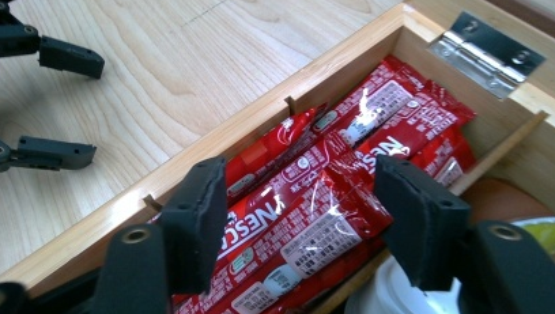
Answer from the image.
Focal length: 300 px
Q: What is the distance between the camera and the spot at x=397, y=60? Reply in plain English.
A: Somewhere near 15.2 centimetres.
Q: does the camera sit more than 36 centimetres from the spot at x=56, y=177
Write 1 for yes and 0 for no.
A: 0
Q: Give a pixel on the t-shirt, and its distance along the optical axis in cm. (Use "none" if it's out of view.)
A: none
